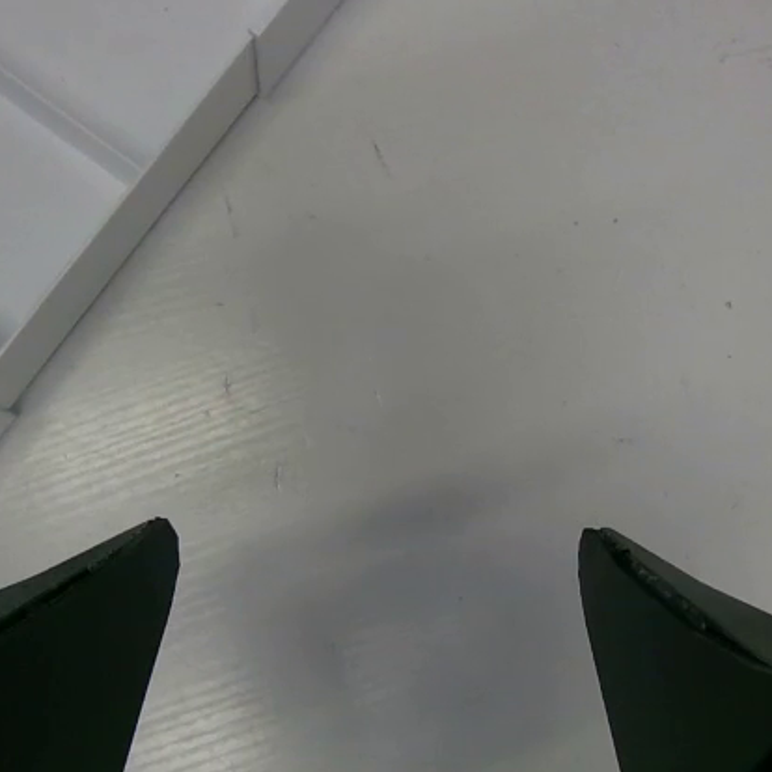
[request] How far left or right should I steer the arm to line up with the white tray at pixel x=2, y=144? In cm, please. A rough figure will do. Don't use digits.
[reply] Left fifteen centimetres.
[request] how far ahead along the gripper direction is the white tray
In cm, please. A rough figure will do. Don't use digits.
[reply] Eighteen centimetres.
